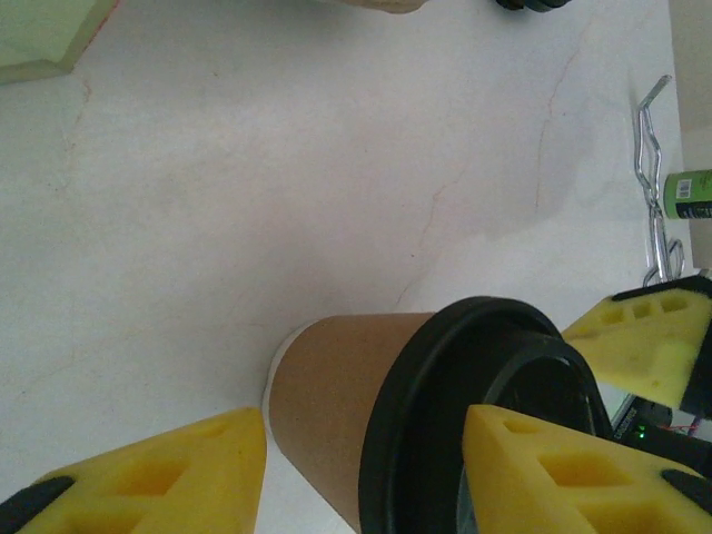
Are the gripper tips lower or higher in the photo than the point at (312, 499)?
higher

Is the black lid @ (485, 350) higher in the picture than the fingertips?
yes

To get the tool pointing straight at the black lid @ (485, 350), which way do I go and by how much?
3.0 centimetres right; 0.7 centimetres up

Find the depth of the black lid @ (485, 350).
10.7 centimetres

